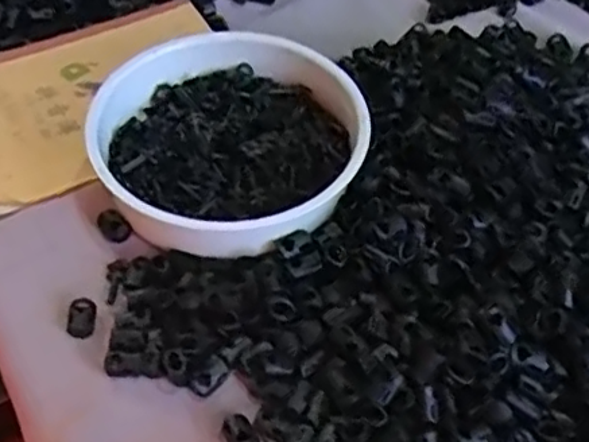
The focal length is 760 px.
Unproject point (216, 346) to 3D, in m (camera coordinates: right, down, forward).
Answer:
(-0.040, 0.064, 0.385)

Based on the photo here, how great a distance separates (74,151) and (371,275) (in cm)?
22.1

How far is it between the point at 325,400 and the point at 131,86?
0.230 metres

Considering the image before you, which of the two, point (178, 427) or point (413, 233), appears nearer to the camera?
point (178, 427)

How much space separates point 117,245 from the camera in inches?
17.30

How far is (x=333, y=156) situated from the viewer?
466mm

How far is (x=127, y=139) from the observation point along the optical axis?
473 millimetres

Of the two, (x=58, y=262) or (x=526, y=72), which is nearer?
(x=58, y=262)

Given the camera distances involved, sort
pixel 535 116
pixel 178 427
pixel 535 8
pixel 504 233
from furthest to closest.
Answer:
pixel 535 8 → pixel 535 116 → pixel 504 233 → pixel 178 427

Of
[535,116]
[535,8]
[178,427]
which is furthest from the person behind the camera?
[535,8]

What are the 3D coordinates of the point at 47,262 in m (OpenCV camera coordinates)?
(-0.141, 0.024, 0.435)

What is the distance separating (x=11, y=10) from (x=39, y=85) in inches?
3.32

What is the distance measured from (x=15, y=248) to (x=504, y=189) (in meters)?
0.285

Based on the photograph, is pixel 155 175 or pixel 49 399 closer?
pixel 49 399

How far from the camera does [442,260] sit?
1.319 ft

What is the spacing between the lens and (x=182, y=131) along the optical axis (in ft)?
1.529

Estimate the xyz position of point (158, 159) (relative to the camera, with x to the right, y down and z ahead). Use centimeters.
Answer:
(-8.1, -3.7, 45.2)

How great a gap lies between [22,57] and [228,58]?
0.161 metres

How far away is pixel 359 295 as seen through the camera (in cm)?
38.8

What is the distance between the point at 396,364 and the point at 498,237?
0.306 feet

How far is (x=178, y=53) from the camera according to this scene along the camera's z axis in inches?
19.12

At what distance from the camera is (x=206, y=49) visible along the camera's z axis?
493mm

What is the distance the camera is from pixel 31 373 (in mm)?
391
